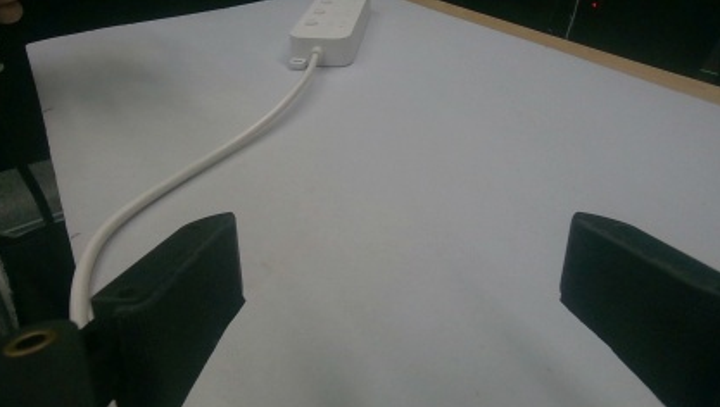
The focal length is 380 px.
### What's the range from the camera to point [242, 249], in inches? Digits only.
8.5

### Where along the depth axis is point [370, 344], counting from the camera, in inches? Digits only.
6.9

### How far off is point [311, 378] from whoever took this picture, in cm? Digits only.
16.2

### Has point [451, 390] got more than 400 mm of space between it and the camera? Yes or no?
No.

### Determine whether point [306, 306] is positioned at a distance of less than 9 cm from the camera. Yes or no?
No.

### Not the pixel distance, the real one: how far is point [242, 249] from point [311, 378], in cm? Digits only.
8.8

